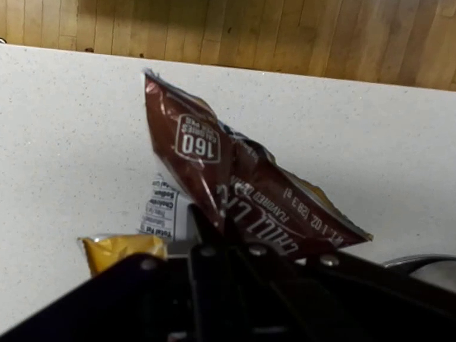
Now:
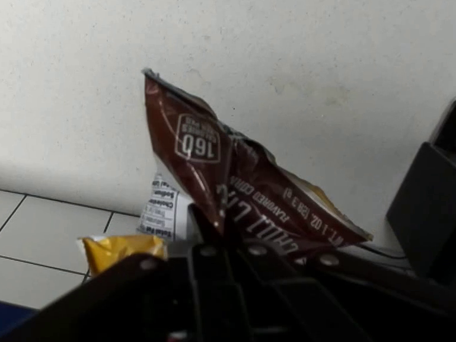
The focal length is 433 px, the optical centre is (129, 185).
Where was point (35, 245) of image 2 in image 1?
out of view
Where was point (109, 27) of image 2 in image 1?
[16, 205]
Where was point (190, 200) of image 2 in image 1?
moved
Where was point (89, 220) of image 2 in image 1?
out of view
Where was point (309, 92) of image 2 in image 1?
hidden
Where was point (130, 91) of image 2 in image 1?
[43, 270]
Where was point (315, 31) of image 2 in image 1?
hidden
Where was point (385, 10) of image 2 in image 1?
hidden
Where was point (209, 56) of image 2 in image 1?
[128, 233]
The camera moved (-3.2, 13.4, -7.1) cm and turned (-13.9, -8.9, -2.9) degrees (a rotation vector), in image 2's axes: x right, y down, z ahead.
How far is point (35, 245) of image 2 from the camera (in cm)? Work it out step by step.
Match in image 1: out of view, so can't triangulate
Depth by eye: about 85.3 cm
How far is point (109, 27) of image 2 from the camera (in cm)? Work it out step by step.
Match in image 1: (16, 205)
Lens distortion: small
Without the rotation = (16, 205) rotated by (13.9, 8.9, 2.9) degrees = (86, 96)
Disparity in y = 96 - 27 = 69 px
Pixels from centre = 96 - 185 = -89 px
Depth = (focal length * move down - pixels from centre * move ahead) / disparity = (433 * 13.4 - (-89) * (-7.1)) / 69 = (5802.2 - 631.9) / 69 = 5170.3 / 69 = 74.9 cm
